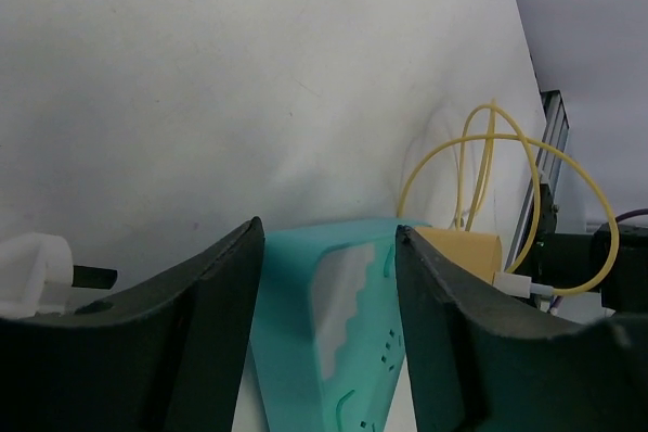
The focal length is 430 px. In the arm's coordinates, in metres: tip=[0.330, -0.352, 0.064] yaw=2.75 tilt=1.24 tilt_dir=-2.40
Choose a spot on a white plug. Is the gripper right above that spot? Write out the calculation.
White plug: pixel (37, 270)
Spot straight below the gripper: (311, 232)
Error right in the image ~ -0.076 m
Error up in the image ~ -0.013 m
Image right, in the arm's axes = (cos(yaw), sin(yaw)) = (cos(2.75), sin(2.75)) = (-0.924, 0.382)
Image up, in the arm's axes = (-sin(yaw), cos(yaw)) = (-0.382, -0.924)
Move = error right * image right + error up * image up = -0.076 * (-0.924, 0.382) + (-0.013) * (-0.382, -0.924) = (0.075, -0.017) m
Goal = tip + move = (0.330, -0.352) + (0.075, -0.017) = (0.405, -0.369) m
Length of the move = sqrt(0.075**2 + (-0.017)**2) = 0.077 m
Lined up (within 0.02 m)? 0.077 >= 0.02, so no
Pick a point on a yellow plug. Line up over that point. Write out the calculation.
Yellow plug: pixel (475, 252)
Spot straight below the gripper: (311, 232)
Error right in the image ~ 0.082 m
Error up in the image ~ -0.007 m
Image right, in the arm's axes = (cos(yaw), sin(yaw)) = (cos(2.75), sin(2.75)) = (-0.924, 0.382)
Image up, in the arm's axes = (-sin(yaw), cos(yaw)) = (-0.382, -0.924)
Move = error right * image right + error up * image up = 0.082 * (-0.924, 0.382) + (-0.007) * (-0.382, -0.924) = (-0.073, 0.038) m
Goal = tip + move = (0.330, -0.352) + (-0.073, 0.038) = (0.257, -0.314) m
Length of the move = sqrt((-0.073)**2 + 0.038**2) = 0.082 m
Lined up before the move (within 0.02 m)? 0.082 >= 0.02, so no
